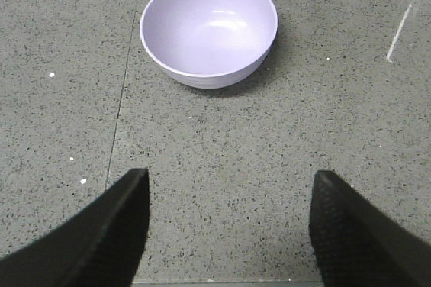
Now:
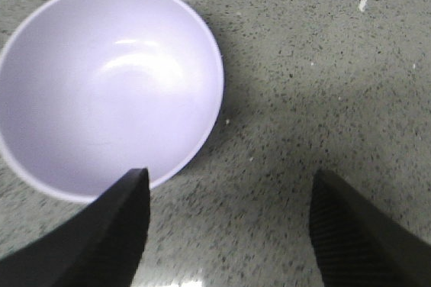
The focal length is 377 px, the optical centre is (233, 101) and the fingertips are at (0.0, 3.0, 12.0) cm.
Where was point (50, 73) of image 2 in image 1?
[173, 21]
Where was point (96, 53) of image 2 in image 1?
[201, 16]
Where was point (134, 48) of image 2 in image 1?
[225, 16]
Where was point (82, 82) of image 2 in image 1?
[189, 32]
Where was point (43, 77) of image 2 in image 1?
[168, 22]
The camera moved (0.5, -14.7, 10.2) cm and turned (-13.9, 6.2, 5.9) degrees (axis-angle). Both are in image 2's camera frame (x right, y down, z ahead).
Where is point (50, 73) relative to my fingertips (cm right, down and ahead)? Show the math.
Match in image 1: (173, 21)
Lens distortion: small
Corrected for the turn = (173, 21) rotated by (13.9, -6.2, -5.9) degrees = (109, -76)
Parallax in y = -76 - 73 = -149 px
Pixels from centre = -76 - 101 = -177 px
Depth = (focal length * move down - pixels from centre * move ahead) / parallax = (377 * (-14.7) - (-177) * 10.2) / (-149) = (-5541.9 - (-1805.4)) / (-149) = -3736.5 / (-149) = 25.1 cm
Right of the camera = (x - centre x) * depth / focal length = (50 - 233) * 25.1 / 377 = -12.2 cm
Down from the camera = (y - centre y) * depth / focal length = (73 - 101) * 25.1 / 377 = -1.9 cm
Offset = (right, down, depth) - fingertips = (-12.2, -1.9, 25.1) - (0.0, 3.0, 12.0) = (-12.2, -4.9, 13.1) cm
Would closing now pinch that exact spot? no
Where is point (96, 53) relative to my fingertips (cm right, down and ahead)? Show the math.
Match in image 1: (201, 16)
Lens distortion: small
Corrected for the turn = (201, 16) rotated by (13.9, -6.2, -5.9) degrees = (140, -84)
Parallax in y = -84 - 53 = -137 px
Pixels from centre = -84 - 101 = -185 px
Depth = (focal length * move down - pixels from centre * move ahead) / parallax = (377 * (-14.7) - (-185) * 10.2) / (-137) = (-5541.9 - (-1887)) / (-137) = -3654.9 / (-137) = 26.7 cm
Right of the camera = (x - centre x) * depth / focal length = (96 - 233) * 26.7 / 377 = -9.7 cm
Down from the camera = (y - centre y) * depth / focal length = (53 - 101) * 26.7 / 377 = -3.4 cm
Offset = (right, down, depth) - fingertips = (-9.7, -3.4, 26.7) - (0.0, 3.0, 12.0) = (-9.7, -6.4, 14.7) cm
Would closing now pinch that exact spot? no
